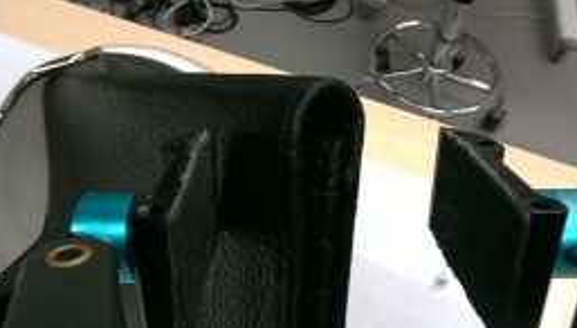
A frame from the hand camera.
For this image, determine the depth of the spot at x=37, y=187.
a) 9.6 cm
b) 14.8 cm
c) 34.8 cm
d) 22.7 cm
d) 22.7 cm

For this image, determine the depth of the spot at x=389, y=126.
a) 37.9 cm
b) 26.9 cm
a) 37.9 cm

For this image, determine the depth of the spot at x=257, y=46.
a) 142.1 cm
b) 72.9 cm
a) 142.1 cm

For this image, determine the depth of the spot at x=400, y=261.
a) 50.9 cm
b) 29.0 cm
b) 29.0 cm

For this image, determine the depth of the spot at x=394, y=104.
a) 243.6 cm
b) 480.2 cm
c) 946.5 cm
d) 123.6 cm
d) 123.6 cm

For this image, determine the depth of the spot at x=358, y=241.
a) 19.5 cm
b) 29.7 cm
b) 29.7 cm

